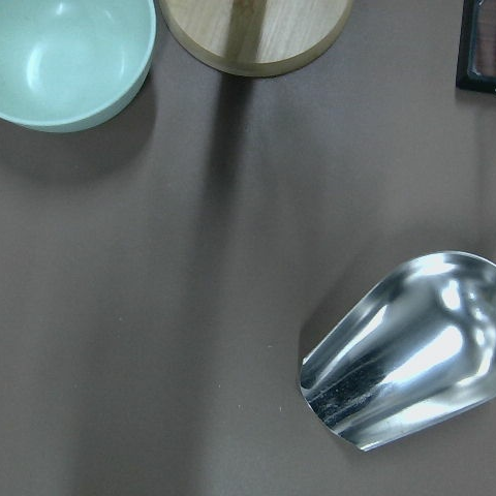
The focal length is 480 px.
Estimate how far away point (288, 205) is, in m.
0.35
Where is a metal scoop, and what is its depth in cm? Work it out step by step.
Position in the image: (425, 352)
Endpoints: (406, 263), (470, 408)
Size in pixels = sqrt((470 - 406)^2 + (408 - 263)^2) = 158 px
Real size: about 10.4 cm
Depth = focal length * real size / size in pixels = 480 * 10.4 / 158 = 31.6 cm
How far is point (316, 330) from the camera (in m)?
0.34
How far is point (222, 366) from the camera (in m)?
0.33
